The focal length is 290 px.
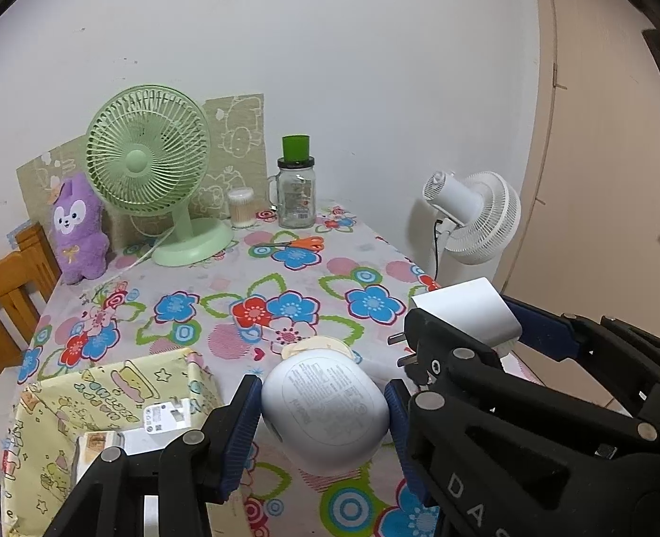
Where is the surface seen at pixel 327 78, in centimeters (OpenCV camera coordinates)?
(-0.2, -44.6, 57.3)

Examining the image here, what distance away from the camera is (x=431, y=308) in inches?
4.86

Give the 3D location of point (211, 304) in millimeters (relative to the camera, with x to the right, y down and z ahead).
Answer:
(-167, 48, 386)

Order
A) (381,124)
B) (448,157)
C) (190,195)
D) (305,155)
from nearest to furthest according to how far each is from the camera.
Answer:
(190,195), (305,155), (381,124), (448,157)

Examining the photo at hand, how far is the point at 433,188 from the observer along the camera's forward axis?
0.718m

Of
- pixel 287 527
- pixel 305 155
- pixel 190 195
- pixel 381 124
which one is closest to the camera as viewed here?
pixel 287 527

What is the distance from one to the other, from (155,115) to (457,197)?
0.680 meters

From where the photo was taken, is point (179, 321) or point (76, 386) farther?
point (179, 321)

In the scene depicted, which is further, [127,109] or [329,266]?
[329,266]

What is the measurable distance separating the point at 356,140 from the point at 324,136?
0.089 metres

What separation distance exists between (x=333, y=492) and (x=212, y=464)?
188 mm

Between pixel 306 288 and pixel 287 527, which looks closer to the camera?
pixel 287 527

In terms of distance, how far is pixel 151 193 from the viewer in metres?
0.366

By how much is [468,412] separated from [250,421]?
0.068 meters

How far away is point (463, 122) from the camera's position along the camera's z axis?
785 mm

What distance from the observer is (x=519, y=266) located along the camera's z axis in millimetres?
1115

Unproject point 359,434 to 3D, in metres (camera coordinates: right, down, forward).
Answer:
(0.011, 0.057, 0.088)

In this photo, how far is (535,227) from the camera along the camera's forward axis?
99.4 cm

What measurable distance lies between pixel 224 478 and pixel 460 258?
2.660ft

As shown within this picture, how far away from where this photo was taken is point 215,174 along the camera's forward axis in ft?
1.921

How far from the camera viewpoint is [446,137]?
2.597ft

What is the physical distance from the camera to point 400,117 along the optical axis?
70.2cm
